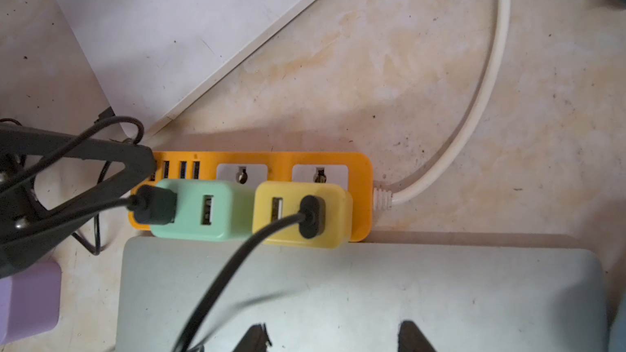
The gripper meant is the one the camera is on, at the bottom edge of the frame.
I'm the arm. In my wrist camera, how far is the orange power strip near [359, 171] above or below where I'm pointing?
1.0 inches up
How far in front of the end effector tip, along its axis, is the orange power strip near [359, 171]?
approximately 3.4 inches
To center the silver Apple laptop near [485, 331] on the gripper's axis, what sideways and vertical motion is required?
3.5 inches to the right; 1.9 inches down
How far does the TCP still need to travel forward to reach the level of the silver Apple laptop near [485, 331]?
approximately 1.7 inches
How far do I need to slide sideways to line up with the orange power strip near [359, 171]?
0.7 inches to the right
